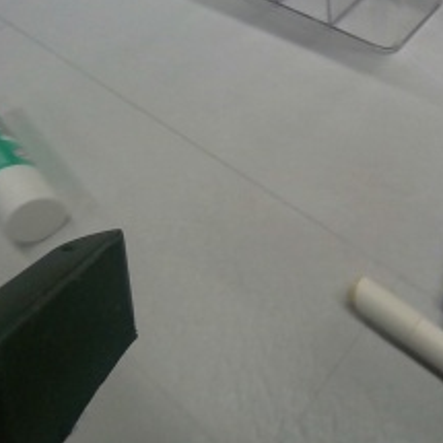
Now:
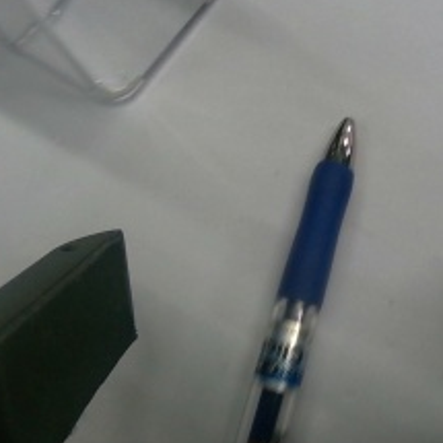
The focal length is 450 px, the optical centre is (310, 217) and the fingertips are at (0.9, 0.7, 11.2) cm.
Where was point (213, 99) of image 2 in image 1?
out of view
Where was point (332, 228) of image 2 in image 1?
out of view
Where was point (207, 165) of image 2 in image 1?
out of view
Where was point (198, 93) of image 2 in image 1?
[434, 49]
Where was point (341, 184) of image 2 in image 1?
out of view
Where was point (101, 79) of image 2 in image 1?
[377, 41]
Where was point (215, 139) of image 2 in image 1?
out of view
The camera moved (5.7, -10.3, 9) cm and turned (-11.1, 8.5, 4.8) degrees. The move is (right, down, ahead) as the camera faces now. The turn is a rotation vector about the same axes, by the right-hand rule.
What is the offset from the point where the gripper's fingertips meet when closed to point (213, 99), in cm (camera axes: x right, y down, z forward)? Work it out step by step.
Same point in image 1: out of view, so can't triangulate
Depth by eye ≈ 13.9 cm
Right of the camera = (x − centre x) × depth / focal length = (213 − 310) × 13.9 / 450 = -3.0 cm
Down from the camera = (y − centre y) × depth / focal length = (99 − 217) × 13.9 / 450 = -3.6 cm
Offset = (right, down, depth) − fingertips = (-3.0, -3.6, 13.9) − (0.9, 0.7, 11.2) = (-3.9, -4.3, 2.7) cm
Between the fingers? no
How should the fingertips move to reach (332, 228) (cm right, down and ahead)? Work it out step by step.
Same point in image 1: out of view, so can't triangulate
Depth by eye ≈ 11.9 cm
Right of the camera = (x − centre x) × depth / focal length = (332 − 310) × 11.9 / 450 = 0.6 cm
Down from the camera = (y − centre y) × depth / focal length = (228 − 217) × 11.9 / 450 = 0.3 cm
Offset = (right, down, depth) − fingertips = (0.6, 0.3, 11.9) − (0.9, 0.7, 11.2) = (-0.3, -0.4, 0.7) cm
Between the fingers? maybe
